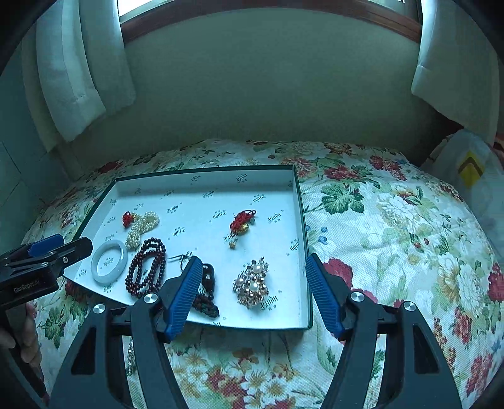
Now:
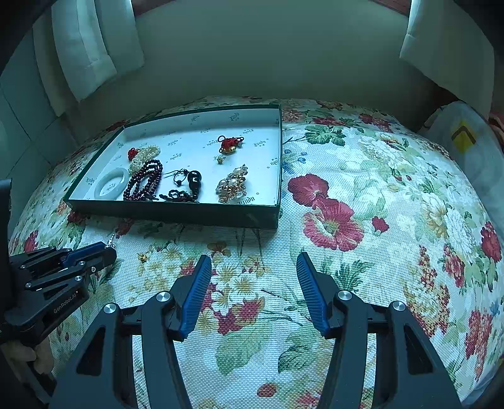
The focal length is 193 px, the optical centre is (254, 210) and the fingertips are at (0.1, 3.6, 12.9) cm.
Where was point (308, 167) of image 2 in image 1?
[330, 250]
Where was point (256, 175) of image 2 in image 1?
[275, 265]
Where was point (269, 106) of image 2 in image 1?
[280, 167]
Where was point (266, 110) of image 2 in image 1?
[278, 172]
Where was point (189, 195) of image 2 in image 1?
[204, 296]
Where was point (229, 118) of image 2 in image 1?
[235, 180]
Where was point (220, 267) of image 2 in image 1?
[249, 373]
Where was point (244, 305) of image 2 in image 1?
[276, 405]
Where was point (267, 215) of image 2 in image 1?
[297, 331]
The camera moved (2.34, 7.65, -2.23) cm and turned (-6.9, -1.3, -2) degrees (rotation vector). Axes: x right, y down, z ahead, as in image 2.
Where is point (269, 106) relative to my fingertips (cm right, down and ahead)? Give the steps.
Same point in image 1: (280, 167)
Lens distortion: too large to triangulate
Depth ≈ 27.8 cm
Right of the camera ≈ 2.3 cm
Down from the camera ≈ -16.8 cm
From the fingertips = (right, down, depth) − fingertips = (2.3, -16.8, 27.8) − (0.1, 3.6, 12.9) = (2.2, -20.4, 14.9) cm
Between the fingers? no
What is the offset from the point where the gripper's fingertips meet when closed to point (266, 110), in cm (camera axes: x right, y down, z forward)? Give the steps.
Same point in image 1: (278, 172)
Lens distortion: too large to triangulate
Depth ≈ 28.2 cm
Right of the camera ≈ 2.0 cm
Down from the camera ≈ -16.1 cm
From the fingertips = (right, down, depth) − fingertips = (2.0, -16.1, 28.2) − (0.1, 3.6, 12.9) = (1.9, -19.7, 15.3) cm
Between the fingers? no
